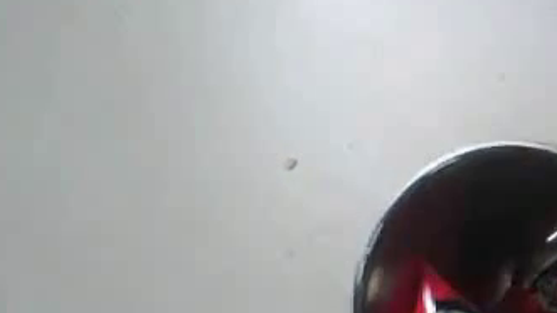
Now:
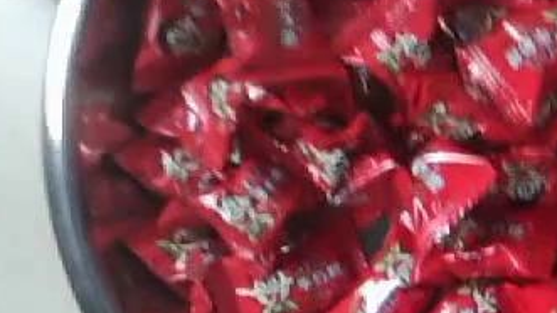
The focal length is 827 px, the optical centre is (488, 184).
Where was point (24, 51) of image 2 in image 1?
out of view
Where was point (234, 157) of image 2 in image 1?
out of view
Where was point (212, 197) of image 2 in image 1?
out of view
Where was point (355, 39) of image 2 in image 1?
out of view
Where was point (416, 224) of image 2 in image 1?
out of view
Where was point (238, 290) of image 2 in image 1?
out of view
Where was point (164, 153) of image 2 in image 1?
out of view
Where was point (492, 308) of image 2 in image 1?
out of view
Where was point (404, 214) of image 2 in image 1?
out of view
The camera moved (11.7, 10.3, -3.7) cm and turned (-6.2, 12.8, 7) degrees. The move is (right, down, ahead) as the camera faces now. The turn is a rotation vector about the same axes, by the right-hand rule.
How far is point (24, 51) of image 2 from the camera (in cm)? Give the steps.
Same point in image 1: out of view, so can't triangulate
Depth ≈ 27.4 cm
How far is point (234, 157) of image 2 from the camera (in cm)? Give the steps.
Same point in image 1: out of view, so can't triangulate
Depth ≈ 23.4 cm
